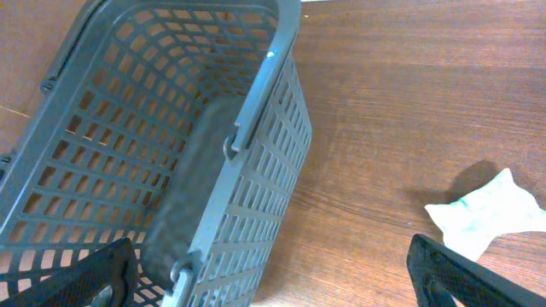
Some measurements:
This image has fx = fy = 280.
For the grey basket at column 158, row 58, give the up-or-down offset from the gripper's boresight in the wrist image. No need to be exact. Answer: 2 centimetres up.
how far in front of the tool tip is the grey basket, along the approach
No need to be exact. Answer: About 37 centimetres.
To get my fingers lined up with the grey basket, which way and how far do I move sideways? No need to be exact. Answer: 18 centimetres left.
